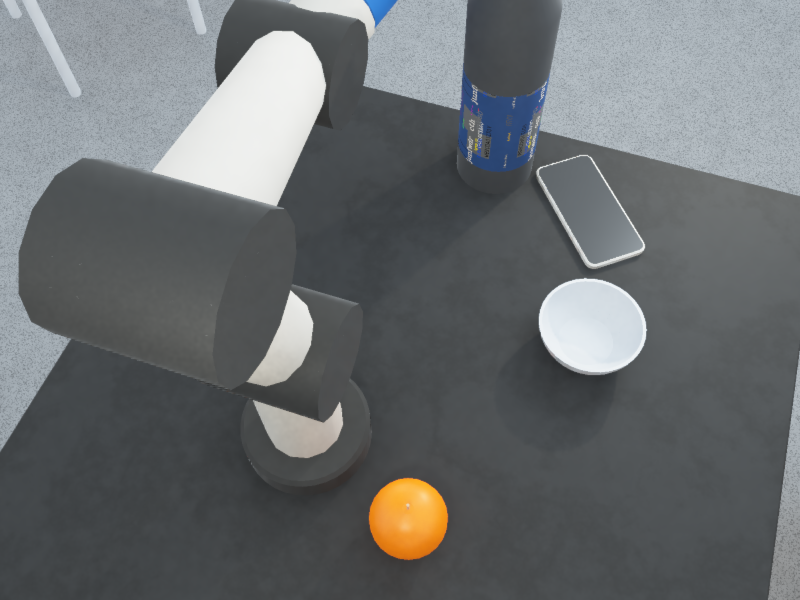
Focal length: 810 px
**distance from camera to the bowl seen at <592, 326>? Roughly is fine.**
~839mm

**Tell me the distance between the camera and the phone seen at <589, 212>. Roughly is fine.**
~906mm

**Between point <15, 370> and point <699, 422>, what's closest to the camera?**
Point <699, 422>

